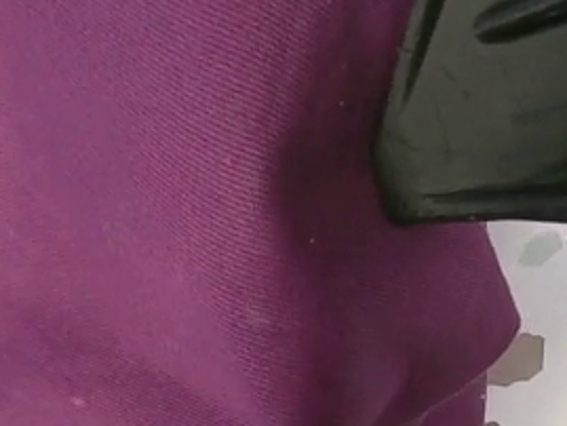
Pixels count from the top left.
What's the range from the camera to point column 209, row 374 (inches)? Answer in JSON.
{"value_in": 5.3}
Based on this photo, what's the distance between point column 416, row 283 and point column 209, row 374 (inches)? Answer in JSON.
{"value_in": 1.5}
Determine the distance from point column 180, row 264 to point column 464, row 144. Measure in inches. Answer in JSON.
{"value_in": 1.7}
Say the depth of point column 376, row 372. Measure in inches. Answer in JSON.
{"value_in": 4.7}
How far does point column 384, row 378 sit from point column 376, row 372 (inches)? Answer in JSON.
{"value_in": 0.1}
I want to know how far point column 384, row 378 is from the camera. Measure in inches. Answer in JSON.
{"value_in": 4.8}
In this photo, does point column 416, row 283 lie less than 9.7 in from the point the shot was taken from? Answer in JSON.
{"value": true}
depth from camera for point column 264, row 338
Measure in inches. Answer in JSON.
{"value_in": 4.5}
